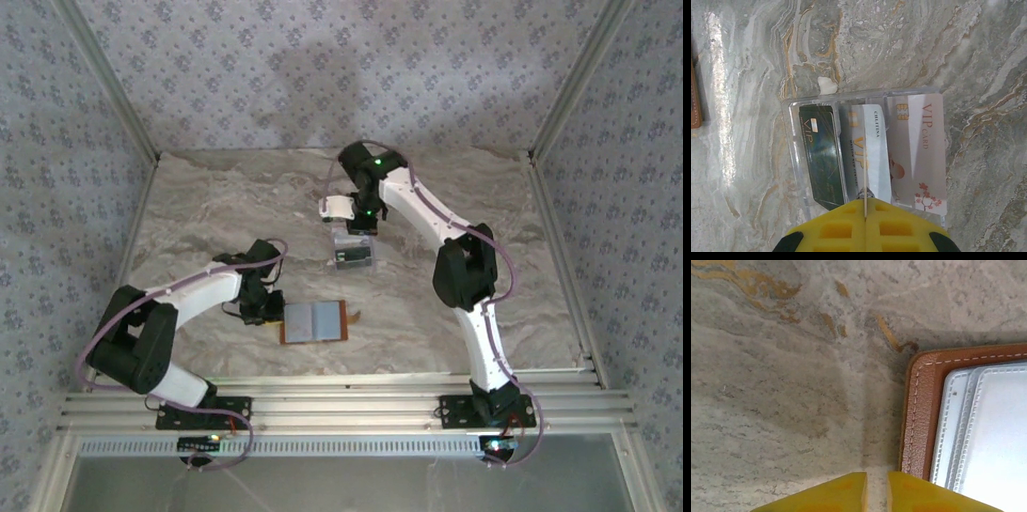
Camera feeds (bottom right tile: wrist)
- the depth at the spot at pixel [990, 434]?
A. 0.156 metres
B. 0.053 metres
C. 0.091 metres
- C
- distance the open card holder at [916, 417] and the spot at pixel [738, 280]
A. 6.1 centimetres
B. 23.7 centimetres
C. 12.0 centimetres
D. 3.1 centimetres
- A
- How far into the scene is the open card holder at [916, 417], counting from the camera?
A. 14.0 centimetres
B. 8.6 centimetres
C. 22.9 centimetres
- B
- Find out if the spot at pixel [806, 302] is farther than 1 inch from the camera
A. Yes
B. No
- A
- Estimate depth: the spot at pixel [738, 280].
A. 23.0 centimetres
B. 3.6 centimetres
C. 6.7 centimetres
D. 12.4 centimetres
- C
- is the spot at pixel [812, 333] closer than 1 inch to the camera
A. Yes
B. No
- B
